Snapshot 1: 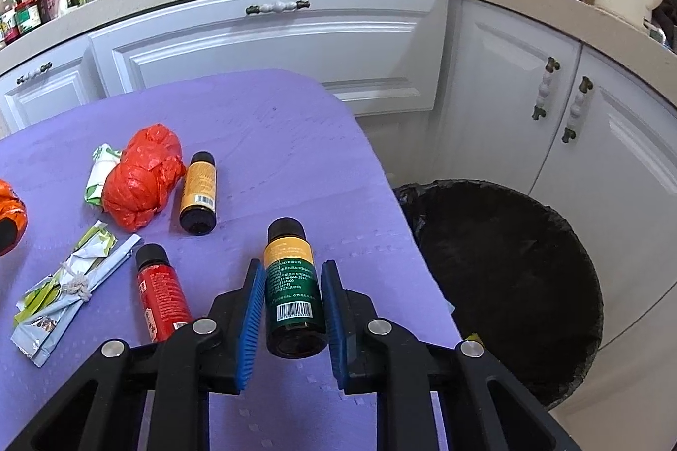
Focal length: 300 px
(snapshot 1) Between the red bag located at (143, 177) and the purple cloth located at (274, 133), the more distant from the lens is the purple cloth.
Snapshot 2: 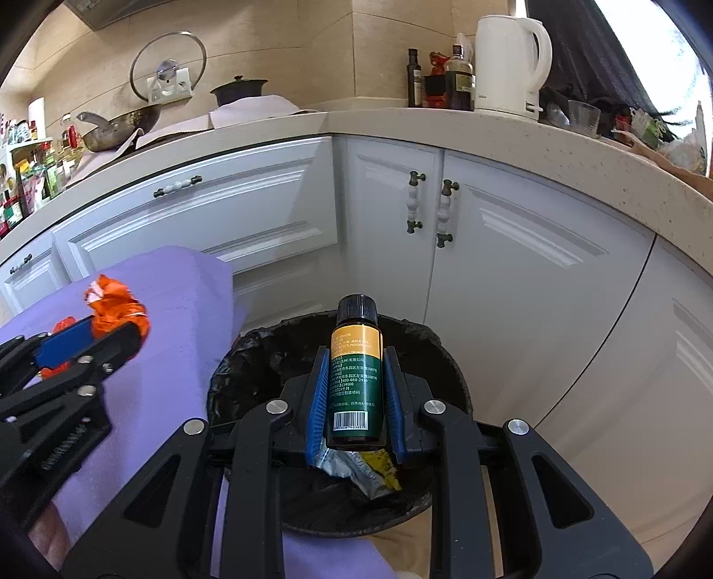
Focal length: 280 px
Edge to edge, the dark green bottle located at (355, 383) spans two centimetres.
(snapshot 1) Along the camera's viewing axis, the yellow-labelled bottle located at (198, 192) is eighteen centimetres out.
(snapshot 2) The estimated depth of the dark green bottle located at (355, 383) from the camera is ten centimetres.
